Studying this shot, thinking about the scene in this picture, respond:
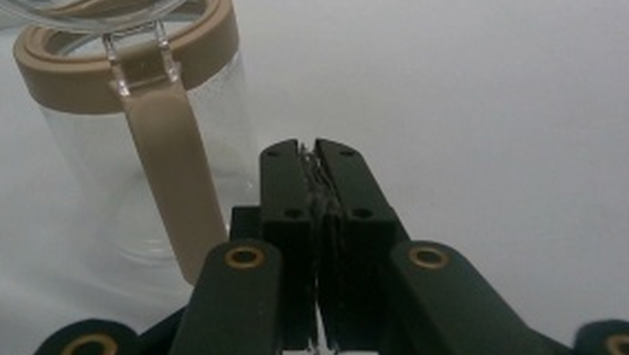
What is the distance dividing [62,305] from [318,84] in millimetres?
188

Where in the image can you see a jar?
[131,142]

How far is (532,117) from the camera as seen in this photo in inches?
10.17

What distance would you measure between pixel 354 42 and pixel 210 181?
22.9 centimetres

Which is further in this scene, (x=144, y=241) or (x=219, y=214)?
(x=144, y=241)

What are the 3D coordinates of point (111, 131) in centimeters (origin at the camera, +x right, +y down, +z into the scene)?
(-6.7, -1.5, 15.0)

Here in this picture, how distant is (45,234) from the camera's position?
215mm

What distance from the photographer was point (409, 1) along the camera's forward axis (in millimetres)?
386

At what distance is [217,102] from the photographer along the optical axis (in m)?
0.164

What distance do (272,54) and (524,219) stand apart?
0.203 m

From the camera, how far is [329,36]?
1.146 ft

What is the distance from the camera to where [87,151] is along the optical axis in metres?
0.160

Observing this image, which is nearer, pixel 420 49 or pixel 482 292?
pixel 482 292

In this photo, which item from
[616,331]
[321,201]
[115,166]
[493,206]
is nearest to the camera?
[616,331]

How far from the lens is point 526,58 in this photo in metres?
0.303

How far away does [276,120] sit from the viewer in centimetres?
27.3

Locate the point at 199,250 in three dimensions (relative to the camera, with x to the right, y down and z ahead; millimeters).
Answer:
(-35, 22, 144)

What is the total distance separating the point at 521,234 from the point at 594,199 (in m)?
0.039
